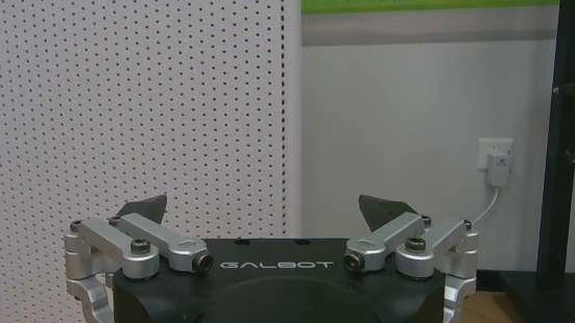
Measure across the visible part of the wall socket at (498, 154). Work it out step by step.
Real size: about 8.1 cm
Edges: (478, 154), (511, 154)
Apparent size = 511 - 478 = 33 px
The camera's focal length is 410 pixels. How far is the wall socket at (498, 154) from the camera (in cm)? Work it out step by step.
Depth = focal length * real size / apparent size = 410 * 8.1 / 33 = 100.6 cm
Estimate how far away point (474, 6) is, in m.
1.041
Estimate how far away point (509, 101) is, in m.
1.063
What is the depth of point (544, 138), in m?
1.064
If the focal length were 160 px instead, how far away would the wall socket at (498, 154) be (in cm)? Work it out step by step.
Depth = focal length * real size / apparent size = 160 * 8.1 / 33 = 39.3 cm
